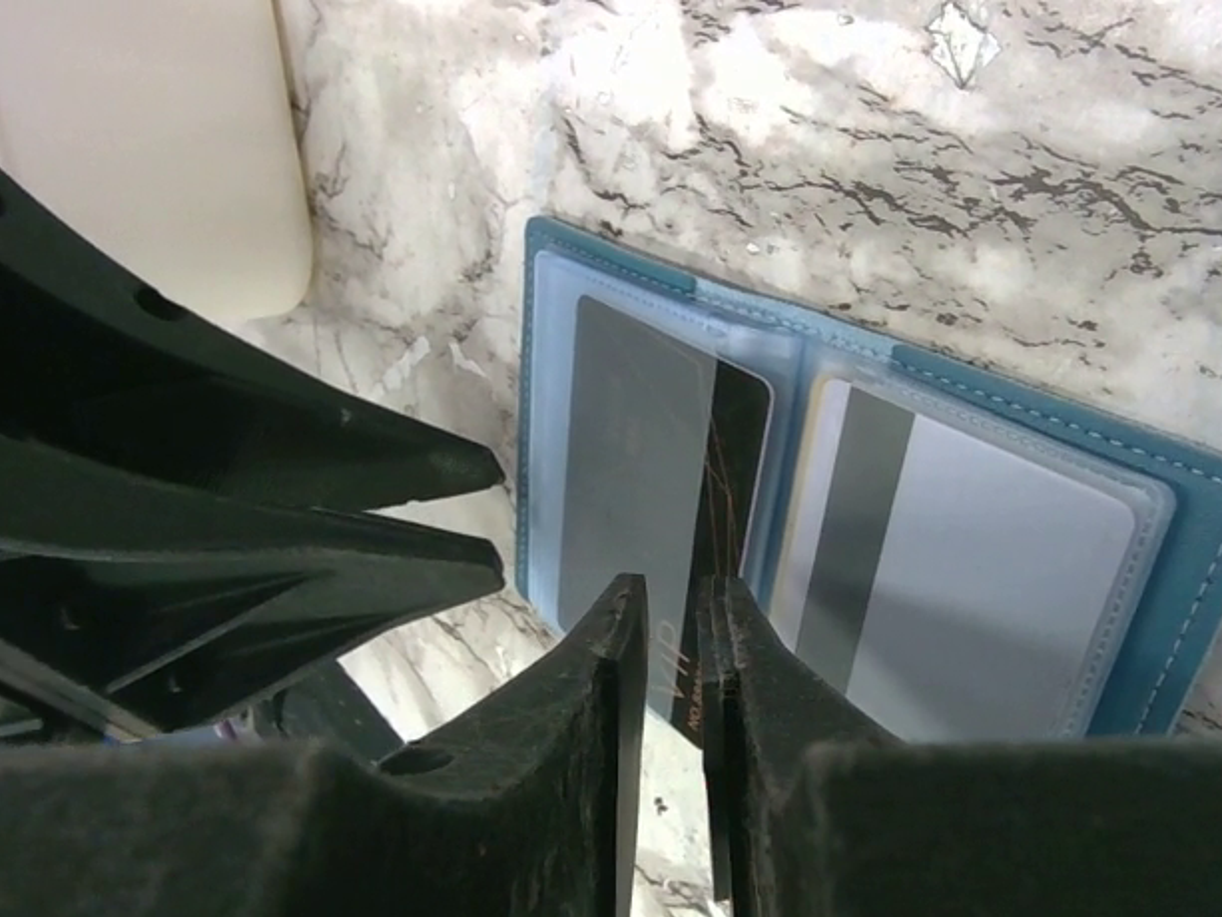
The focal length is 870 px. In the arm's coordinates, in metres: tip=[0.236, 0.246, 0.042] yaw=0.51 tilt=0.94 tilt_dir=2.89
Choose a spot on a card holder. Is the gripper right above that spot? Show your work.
Card holder: at (987, 543)
Spot straight below the gripper: (766, 555)
Error right in the image: about 0.044 m
Error up in the image: about 0.013 m
Image right, in the arm's axes = (cos(yaw), sin(yaw)) = (cos(0.51), sin(0.51)) = (0.873, 0.488)
Image up, in the arm's axes = (-sin(yaw), cos(yaw)) = (-0.488, 0.873)
Move = error right * image right + error up * image up = 0.044 * (0.873, 0.488) + 0.013 * (-0.488, 0.873) = (0.032, 0.033) m
Goal = tip + move = (0.236, 0.246) + (0.032, 0.033) = (0.268, 0.279) m
Distance to move = sqrt(0.032^2 + 0.033^2) = 0.046 m
Lined up (within 0.02 m)? 0.046 >= 0.02, so no
